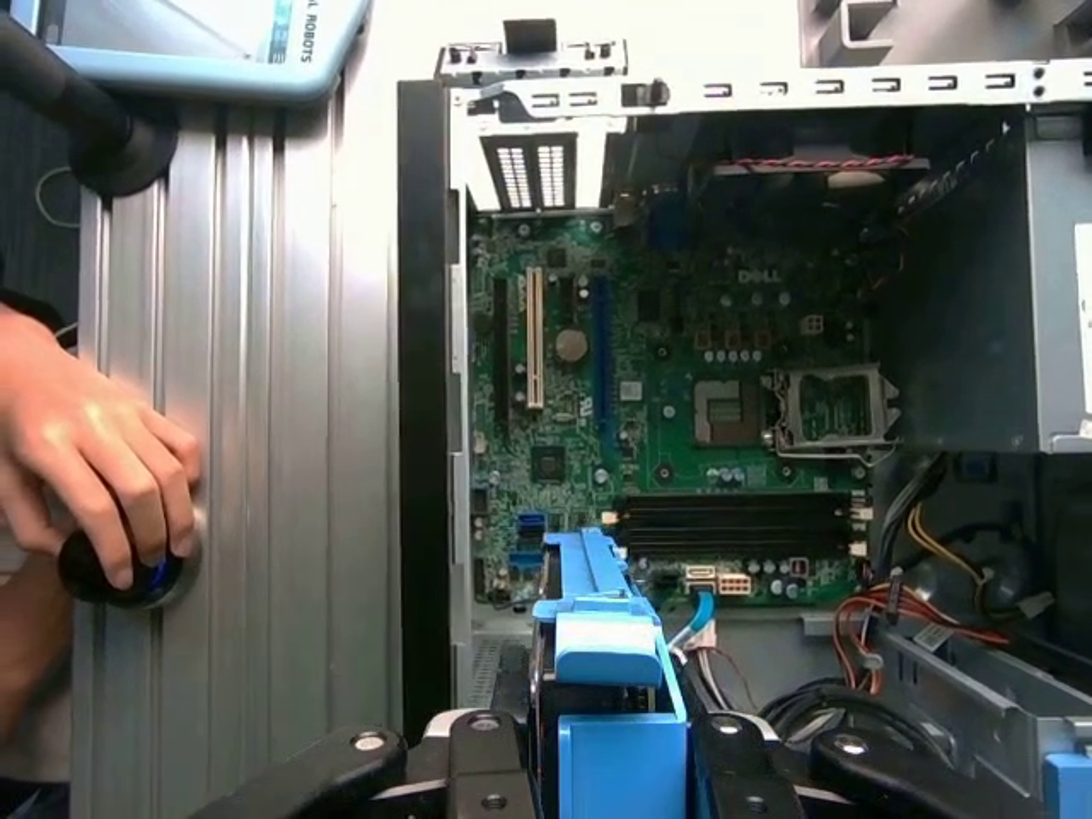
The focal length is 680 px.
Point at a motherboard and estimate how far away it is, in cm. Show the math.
Location: (679, 401)
Edge pixels: (672, 596), (679, 253)
Apparent size = sqrt((679 - 672)^2 + (596 - 253)^2) = 343 px
Actual size: about 21.1 cm
Depth = focal length * actual size / apparent size = 680 * 21.1 / 343 = 41.8 cm
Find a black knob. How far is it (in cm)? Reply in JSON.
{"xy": [86, 580], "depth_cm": 39.5}
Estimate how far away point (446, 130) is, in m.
0.27
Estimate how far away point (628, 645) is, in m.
0.12
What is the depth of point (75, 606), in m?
0.45
